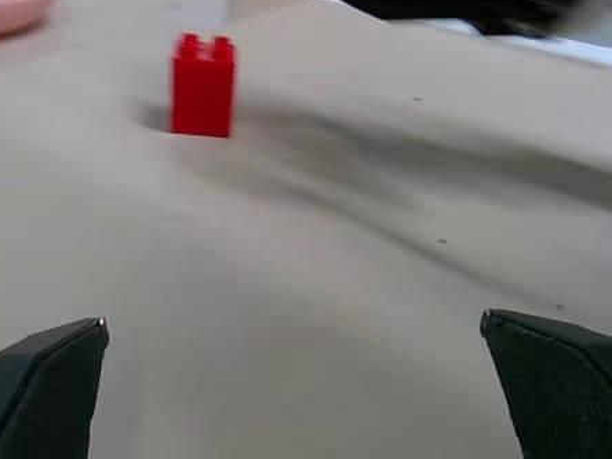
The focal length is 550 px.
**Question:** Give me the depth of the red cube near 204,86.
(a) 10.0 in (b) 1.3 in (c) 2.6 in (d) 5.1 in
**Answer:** a

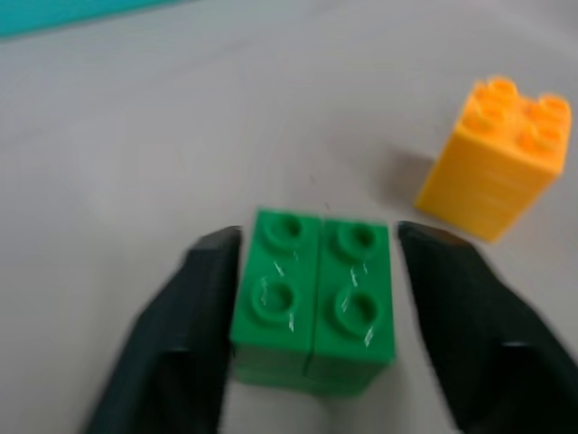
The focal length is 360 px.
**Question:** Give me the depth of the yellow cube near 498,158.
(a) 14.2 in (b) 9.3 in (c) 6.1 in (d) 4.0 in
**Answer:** d

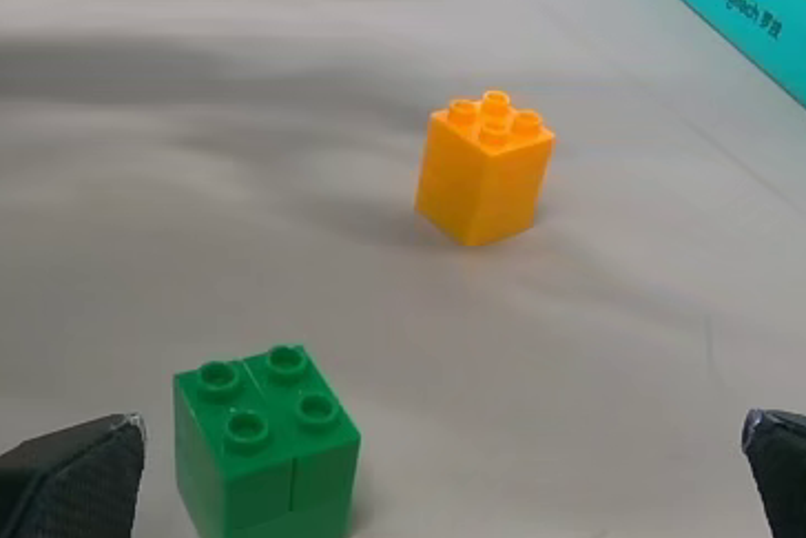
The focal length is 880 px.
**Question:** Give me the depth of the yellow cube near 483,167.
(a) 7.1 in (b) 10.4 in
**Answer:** b

